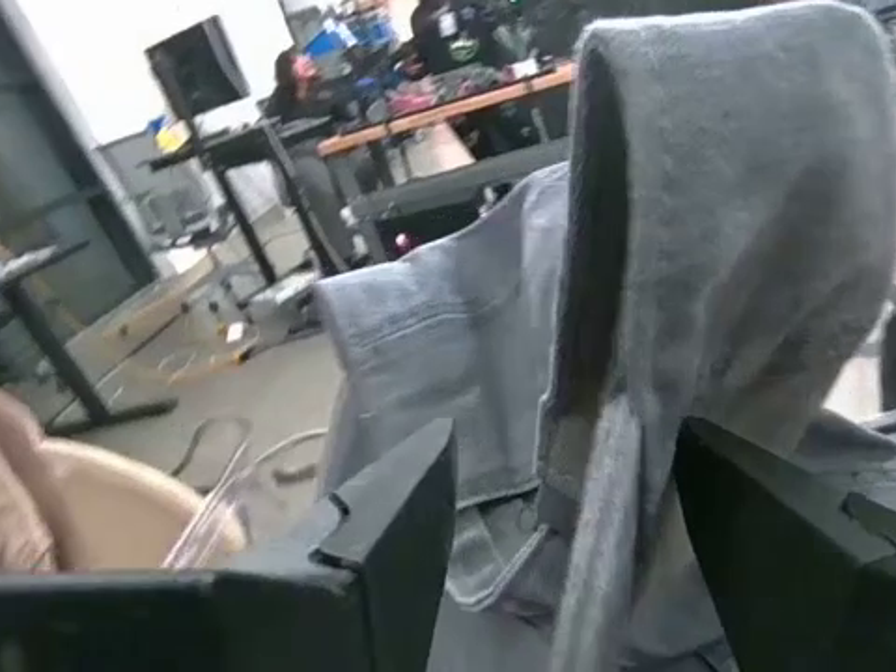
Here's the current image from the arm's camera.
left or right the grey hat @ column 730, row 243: right
